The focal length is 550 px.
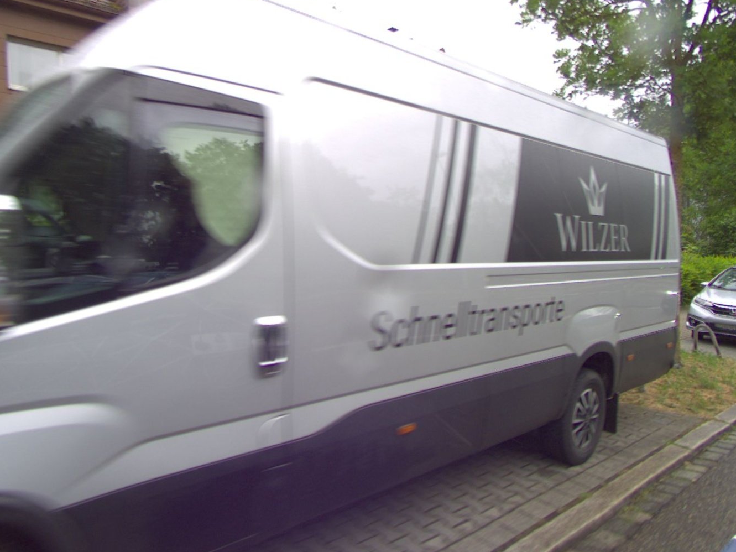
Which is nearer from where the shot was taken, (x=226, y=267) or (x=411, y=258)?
(x=226, y=267)

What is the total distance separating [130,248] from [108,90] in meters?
0.48

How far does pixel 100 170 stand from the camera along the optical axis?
5.81ft

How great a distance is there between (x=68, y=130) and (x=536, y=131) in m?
2.85

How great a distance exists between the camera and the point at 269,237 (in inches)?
81.5

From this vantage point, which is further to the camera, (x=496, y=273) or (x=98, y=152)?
(x=496, y=273)

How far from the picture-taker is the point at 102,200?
171 centimetres

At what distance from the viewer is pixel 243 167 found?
2.05 meters

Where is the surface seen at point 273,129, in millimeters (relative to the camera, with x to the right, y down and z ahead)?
(-376, -563, 2150)

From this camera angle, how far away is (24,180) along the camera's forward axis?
1445 mm

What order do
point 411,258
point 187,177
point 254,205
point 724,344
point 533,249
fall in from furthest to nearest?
1. point 724,344
2. point 533,249
3. point 411,258
4. point 254,205
5. point 187,177

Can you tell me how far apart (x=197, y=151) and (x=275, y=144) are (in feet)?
1.05

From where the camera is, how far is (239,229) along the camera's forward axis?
6.72 feet

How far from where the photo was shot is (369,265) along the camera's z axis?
8.12ft

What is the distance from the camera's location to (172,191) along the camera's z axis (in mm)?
1827

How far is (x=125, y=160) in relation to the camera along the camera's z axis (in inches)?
68.3

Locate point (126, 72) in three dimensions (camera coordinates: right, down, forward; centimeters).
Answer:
(-76, -62, 165)

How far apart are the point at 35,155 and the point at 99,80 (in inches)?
12.2

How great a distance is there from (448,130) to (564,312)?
1558 millimetres

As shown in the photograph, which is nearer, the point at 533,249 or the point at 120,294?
the point at 120,294

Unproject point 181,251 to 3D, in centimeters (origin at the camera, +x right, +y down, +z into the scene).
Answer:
(-64, -8, 183)

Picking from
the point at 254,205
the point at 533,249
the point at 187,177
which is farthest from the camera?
the point at 533,249

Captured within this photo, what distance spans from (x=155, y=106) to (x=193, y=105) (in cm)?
13
